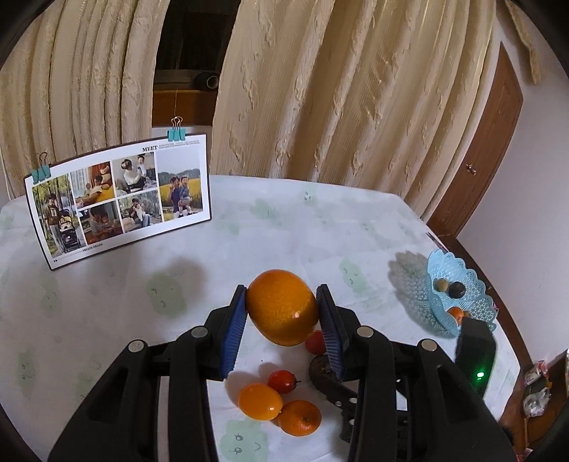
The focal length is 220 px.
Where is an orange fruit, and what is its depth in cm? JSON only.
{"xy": [281, 304], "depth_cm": 10.3}
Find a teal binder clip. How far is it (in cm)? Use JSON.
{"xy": [176, 133], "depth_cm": 25.8}
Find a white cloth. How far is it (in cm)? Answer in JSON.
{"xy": [305, 233], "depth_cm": 38.6}
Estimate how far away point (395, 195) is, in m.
0.648
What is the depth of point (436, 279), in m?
0.363
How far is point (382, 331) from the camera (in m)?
0.265
